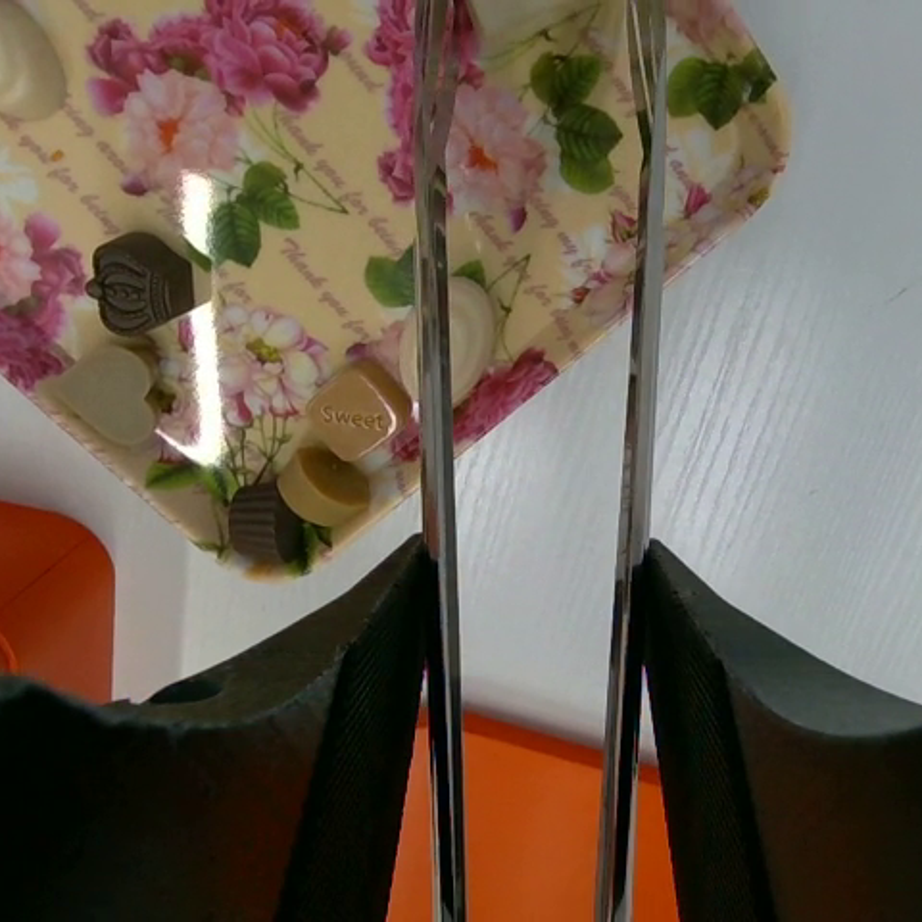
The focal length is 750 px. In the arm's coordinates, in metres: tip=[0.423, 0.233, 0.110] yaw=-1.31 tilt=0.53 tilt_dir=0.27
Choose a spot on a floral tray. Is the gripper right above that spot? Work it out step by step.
Floral tray: pixel (235, 129)
Spot straight below the gripper: (541, 422)
Error right in the image ≈ -0.082 m
Error up in the image ≈ 0.083 m
Image right, in the arm's axes = (cos(yaw), sin(yaw)) = (cos(-1.31), sin(-1.31)) = (0.258, -0.966)
Image up, in the arm's axes = (-sin(yaw), cos(yaw)) = (0.966, 0.258)
Move = error right × image right + error up × image up = -0.082 × (0.258, -0.966) + 0.083 × (0.966, 0.258) = (0.059, 0.101) m
Goal = tip + move = (0.423, 0.233) + (0.059, 0.101) = (0.482, 0.334) m
Distance to move = √(0.059² + 0.101²) = 0.117 m
Lined up (within 0.02 m)? 0.117 ≥ 0.02, so no
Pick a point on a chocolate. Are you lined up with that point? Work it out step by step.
Chocolate: pixel (143, 287)
Spot straight below the gripper: (541, 422)
Error right in the image ≈ -0.106 m
Error up in the image ≈ 0.044 m
Image right, in the arm's axes = (cos(yaw), sin(yaw)) = (cos(-1.31), sin(-1.31)) = (0.258, -0.966)
Image up, in the arm's axes = (-sin(yaw), cos(yaw)) = (0.966, 0.258)
Move = error right × image right + error up × image up = -0.106 × (0.258, -0.966) + 0.044 × (0.966, 0.258) = (0.015, 0.114) m
Goal = tip + move = (0.423, 0.233) + (0.015, 0.114) = (0.438, 0.347) m
Distance to move = √(0.015² + 0.114²) = 0.115 m
Lined up (within 0.02 m)? 0.115 ≥ 0.02, so no
